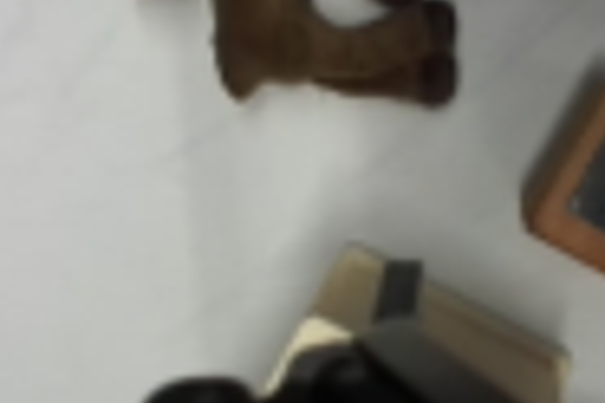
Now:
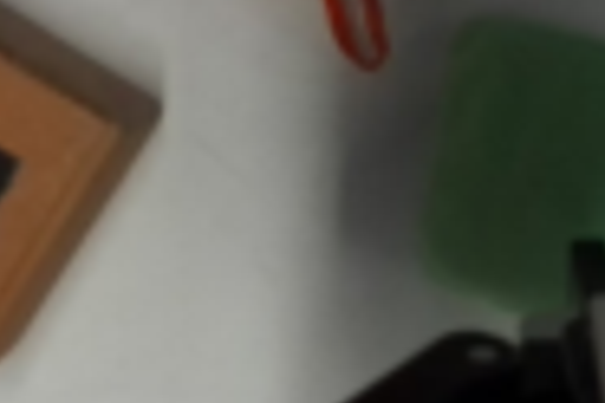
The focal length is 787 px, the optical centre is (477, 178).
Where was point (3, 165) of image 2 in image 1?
out of view
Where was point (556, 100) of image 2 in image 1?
out of view
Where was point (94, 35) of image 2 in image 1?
out of view
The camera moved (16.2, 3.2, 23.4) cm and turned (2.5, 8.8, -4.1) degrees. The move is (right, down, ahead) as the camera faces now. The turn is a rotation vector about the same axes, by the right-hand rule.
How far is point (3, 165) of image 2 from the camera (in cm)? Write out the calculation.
In image 1: out of view, so can't triangulate
Depth ≈ 18.5 cm
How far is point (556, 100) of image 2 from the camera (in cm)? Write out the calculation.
In image 1: out of view, so can't triangulate
Depth ≈ 20.0 cm
